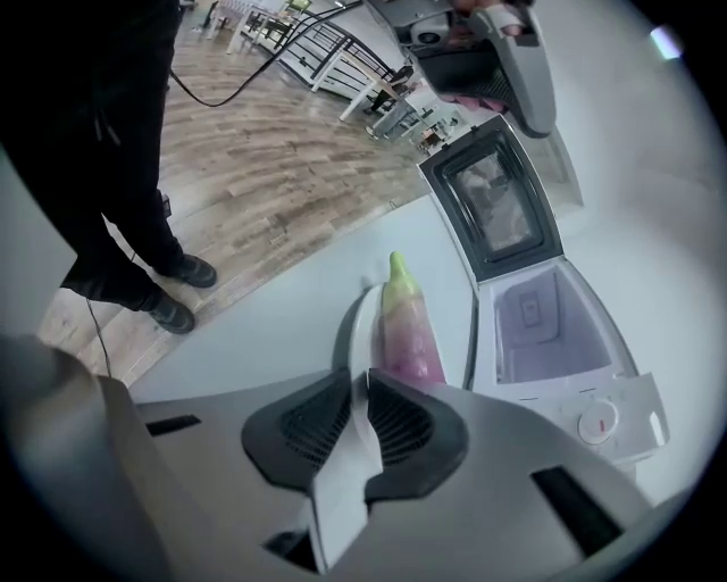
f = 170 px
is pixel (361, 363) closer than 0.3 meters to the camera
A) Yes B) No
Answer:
A)
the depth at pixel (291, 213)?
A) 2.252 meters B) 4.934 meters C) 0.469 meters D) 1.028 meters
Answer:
D)
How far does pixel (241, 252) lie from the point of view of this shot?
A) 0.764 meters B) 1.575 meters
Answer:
A)
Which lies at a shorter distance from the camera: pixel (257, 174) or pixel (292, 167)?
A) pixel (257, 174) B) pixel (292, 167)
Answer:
A)
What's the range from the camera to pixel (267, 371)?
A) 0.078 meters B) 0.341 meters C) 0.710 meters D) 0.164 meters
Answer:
A)
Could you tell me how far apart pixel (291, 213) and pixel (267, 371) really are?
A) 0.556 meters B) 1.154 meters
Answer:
B)
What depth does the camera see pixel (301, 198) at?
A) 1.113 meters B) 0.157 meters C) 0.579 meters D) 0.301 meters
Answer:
A)
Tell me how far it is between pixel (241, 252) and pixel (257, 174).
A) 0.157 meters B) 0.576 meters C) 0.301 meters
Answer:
B)
